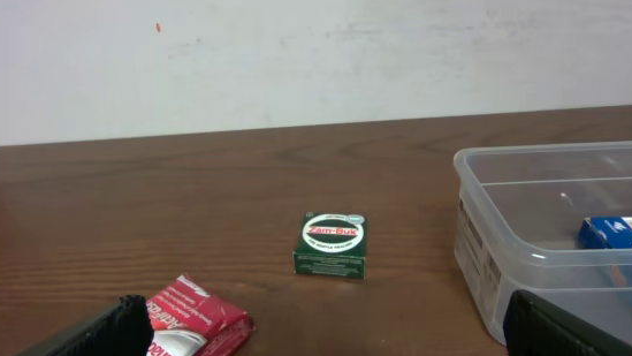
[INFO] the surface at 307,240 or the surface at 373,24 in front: the surface at 307,240
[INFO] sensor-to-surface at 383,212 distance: 16 inches
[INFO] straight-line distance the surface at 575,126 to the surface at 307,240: 19 inches
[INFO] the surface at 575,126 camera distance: 22 inches
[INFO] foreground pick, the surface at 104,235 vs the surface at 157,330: the surface at 157,330
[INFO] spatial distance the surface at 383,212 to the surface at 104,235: 12 inches
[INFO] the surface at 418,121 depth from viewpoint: 24 inches
